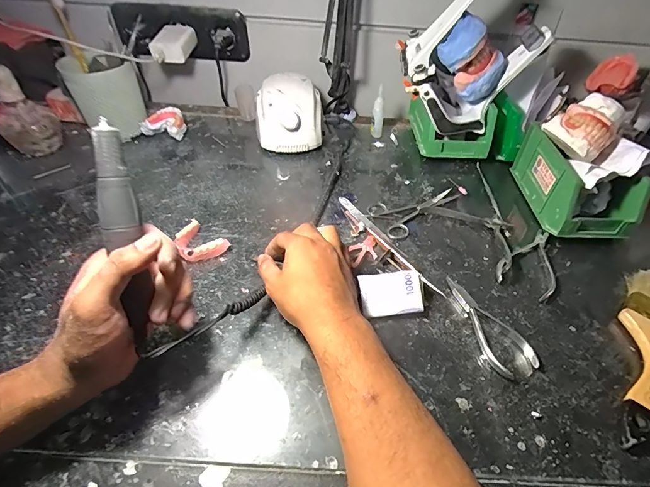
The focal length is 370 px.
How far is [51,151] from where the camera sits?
61.3cm

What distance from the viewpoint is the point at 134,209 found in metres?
0.282

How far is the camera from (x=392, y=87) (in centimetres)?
73.7

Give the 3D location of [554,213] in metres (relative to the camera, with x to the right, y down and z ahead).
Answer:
(0.305, -0.040, 0.471)

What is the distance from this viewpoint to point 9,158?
60.9 cm

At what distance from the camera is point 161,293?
0.293 meters

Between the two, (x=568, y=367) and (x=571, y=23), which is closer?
(x=568, y=367)

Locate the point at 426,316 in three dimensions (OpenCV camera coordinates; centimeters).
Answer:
(11.0, 7.9, 39.0)

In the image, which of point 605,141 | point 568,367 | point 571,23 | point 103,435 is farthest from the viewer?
point 571,23

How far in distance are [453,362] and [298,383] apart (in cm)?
15.3

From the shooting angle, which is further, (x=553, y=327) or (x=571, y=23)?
(x=571, y=23)

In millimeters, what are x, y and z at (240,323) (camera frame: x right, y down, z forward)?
(-86, 83, 383)

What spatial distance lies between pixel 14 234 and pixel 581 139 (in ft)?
2.326

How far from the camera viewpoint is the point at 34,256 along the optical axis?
1.449ft

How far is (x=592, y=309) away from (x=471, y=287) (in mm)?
135

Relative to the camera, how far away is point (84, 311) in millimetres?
253

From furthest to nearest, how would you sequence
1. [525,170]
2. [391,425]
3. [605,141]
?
[525,170] > [605,141] > [391,425]

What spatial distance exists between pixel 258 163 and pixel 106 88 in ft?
0.817

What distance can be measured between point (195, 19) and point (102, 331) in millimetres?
552

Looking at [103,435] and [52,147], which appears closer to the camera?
[103,435]

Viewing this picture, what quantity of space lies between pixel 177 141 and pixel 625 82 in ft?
2.334

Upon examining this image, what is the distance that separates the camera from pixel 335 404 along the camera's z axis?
0.278m

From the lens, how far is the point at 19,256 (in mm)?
445
